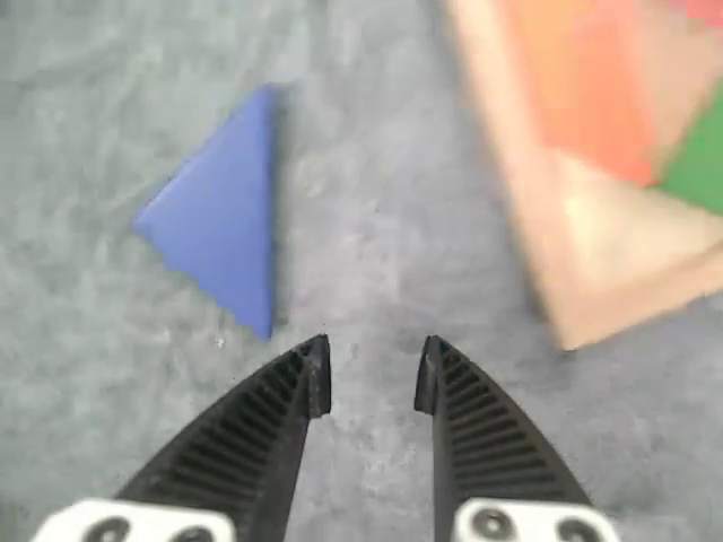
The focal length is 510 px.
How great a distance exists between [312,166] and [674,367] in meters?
0.140

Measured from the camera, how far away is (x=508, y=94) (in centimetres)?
14.0

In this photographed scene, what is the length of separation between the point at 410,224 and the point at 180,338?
0.255 ft

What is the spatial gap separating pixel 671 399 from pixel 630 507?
0.046m

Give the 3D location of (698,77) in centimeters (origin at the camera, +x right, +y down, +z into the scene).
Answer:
(9.8, -5.4, 14.6)

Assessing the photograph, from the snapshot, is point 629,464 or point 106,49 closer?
point 106,49

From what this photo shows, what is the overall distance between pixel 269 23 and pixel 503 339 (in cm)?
11.6

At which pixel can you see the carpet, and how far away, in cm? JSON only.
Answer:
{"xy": [373, 169], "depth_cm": 14.6}

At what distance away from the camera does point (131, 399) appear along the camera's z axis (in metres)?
0.161

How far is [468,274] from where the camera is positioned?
0.159m

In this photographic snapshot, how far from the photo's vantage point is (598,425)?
0.180 m

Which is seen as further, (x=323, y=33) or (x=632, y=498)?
(x=632, y=498)

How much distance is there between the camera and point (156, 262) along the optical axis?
148 mm

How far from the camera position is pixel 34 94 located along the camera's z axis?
13.2 cm

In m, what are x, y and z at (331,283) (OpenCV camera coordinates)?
(-0.008, 0.006, 0.155)

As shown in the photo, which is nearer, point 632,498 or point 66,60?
point 66,60

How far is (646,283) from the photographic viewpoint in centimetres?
16.4

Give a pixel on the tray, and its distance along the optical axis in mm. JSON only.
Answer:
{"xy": [532, 248], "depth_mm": 157}

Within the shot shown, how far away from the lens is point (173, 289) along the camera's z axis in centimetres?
15.1
